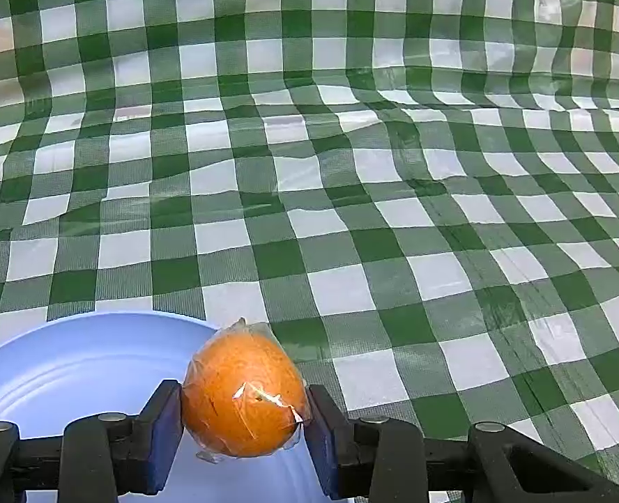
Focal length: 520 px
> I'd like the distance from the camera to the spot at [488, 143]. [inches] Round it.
Approx. 17 inches.
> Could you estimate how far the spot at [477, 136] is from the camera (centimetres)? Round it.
Approx. 43 centimetres.
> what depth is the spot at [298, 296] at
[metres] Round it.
Approx. 0.29 metres.
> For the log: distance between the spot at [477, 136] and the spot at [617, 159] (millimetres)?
Approx. 170 millimetres.
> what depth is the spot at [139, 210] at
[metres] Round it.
Approx. 0.33 metres.
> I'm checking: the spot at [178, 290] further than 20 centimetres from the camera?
Yes.
